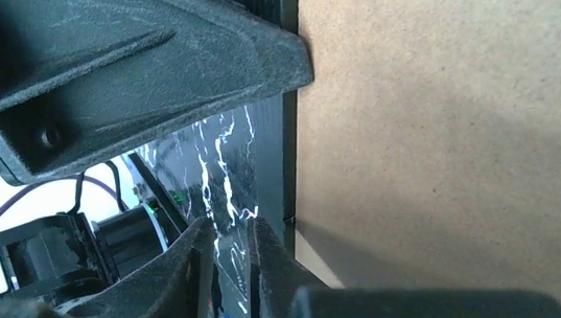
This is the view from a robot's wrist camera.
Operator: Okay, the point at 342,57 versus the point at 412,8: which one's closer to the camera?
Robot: point at 412,8
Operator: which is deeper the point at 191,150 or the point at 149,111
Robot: point at 191,150
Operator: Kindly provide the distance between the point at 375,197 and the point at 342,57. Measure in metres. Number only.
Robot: 0.041
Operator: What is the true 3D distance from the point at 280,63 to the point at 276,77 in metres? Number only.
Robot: 0.005
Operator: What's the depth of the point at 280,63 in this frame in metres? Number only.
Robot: 0.119
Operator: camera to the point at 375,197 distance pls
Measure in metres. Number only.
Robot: 0.135
